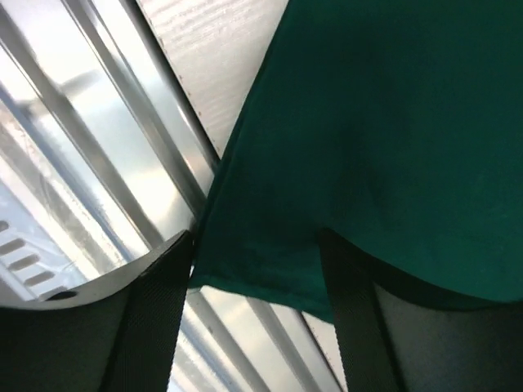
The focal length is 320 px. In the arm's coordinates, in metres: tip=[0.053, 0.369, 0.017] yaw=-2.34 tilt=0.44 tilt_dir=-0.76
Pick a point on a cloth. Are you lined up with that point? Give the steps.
Cloth: pixel (377, 122)
Where the gripper would land: (255, 237)
Offset right in the image ≈ 0.048 m
Offset up in the image ≈ 0.054 m
Image right, in the arm's axes = (cos(yaw), sin(yaw)) = (cos(-2.34), sin(-2.34)) = (-0.696, -0.718)
Image up, in the arm's axes = (-sin(yaw), cos(yaw)) = (0.718, -0.696)
Move = offset right * image right + offset up * image up = 0.048 * (-0.696, -0.718) + 0.054 * (0.718, -0.696) = (0.005, -0.072) m
New position = tip + move = (0.053, 0.369) + (0.005, -0.072) = (0.058, 0.297) m
Length of the move = sqrt(0.005^2 + (-0.072)^2) = 0.072 m
Lined up (within 0.02 m)? 0.072 >= 0.02, so no
